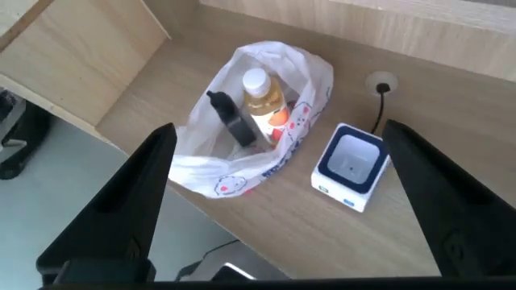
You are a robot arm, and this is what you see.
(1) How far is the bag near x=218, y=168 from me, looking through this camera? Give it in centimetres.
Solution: Approximately 41.5cm.
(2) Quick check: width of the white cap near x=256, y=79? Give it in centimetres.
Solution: Approximately 4.2cm.
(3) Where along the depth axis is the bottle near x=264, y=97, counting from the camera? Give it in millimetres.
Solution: Approximately 386mm.
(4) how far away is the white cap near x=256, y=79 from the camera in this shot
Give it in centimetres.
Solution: Approximately 36.9cm.
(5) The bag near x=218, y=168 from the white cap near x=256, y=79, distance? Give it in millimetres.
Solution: Approximately 150mm.
